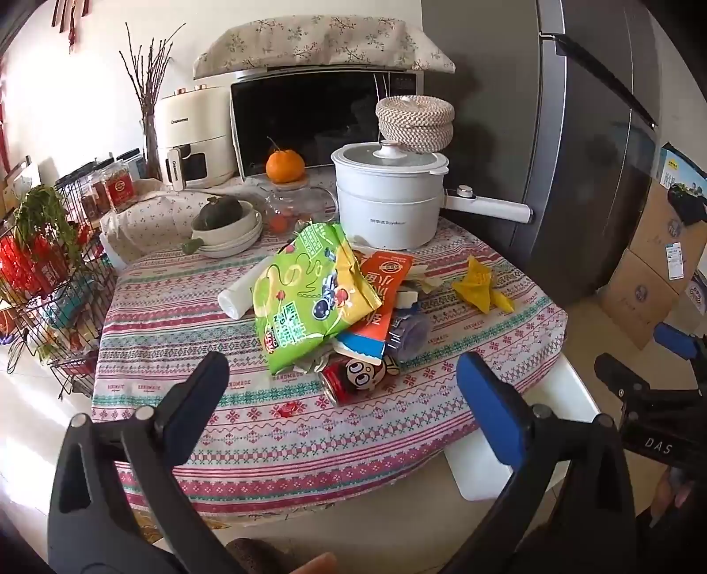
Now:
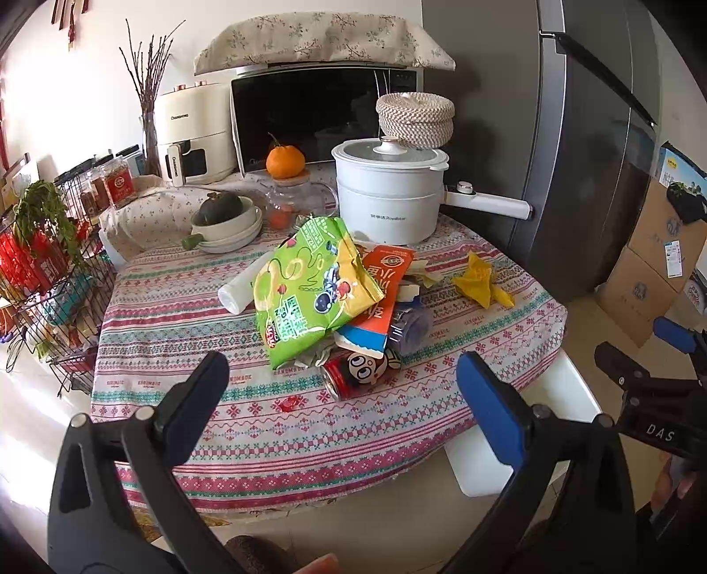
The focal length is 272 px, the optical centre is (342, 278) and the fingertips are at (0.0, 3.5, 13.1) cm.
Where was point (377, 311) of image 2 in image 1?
[375, 318]
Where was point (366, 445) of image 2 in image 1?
[364, 451]
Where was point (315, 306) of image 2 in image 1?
[313, 313]
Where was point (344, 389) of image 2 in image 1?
[343, 395]
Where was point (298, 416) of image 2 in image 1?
[296, 422]
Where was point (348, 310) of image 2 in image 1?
[346, 317]
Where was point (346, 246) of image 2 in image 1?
[344, 253]
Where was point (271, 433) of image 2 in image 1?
[269, 438]
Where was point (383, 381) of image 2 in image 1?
[381, 387]
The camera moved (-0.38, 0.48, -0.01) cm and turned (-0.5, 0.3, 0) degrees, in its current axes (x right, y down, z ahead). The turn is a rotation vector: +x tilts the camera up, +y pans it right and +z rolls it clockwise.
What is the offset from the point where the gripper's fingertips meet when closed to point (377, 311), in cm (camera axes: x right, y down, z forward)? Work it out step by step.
Same point in image 1: (375, 318)
Lens distortion: small
Corrected for the turn = (375, 318) rotated by (0.5, -0.3, 0) degrees = (374, 316)
Shift in y = 316 - 311 = 5 px, too small to triangulate
Depth by eye ~ 28.1 cm
Right of the camera = (x - centre x) * depth / focal length = (377 - 342) * 28.1 / 272 = 3.6 cm
Down from the camera = (y - centre y) * depth / focal length = (311 - 278) * 28.1 / 272 = 3.4 cm
Offset = (right, down, depth) - fingertips = (3.6, 3.4, 28.1) - (0.0, 3.5, 13.1) = (3.6, -0.1, 15.0) cm
Between the fingers? no
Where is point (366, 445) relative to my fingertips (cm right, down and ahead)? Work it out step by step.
Same point in image 1: (364, 451)
Lens distortion: too large to triangulate
Depth by eye ~ 25.4 cm
Right of the camera ~ 2.6 cm
Down from the camera ~ 18.2 cm
Offset = (right, down, depth) - fingertips = (2.6, 18.2, 25.4) - (0.0, 3.5, 13.1) = (2.6, 14.7, 12.3) cm
Between the fingers? no
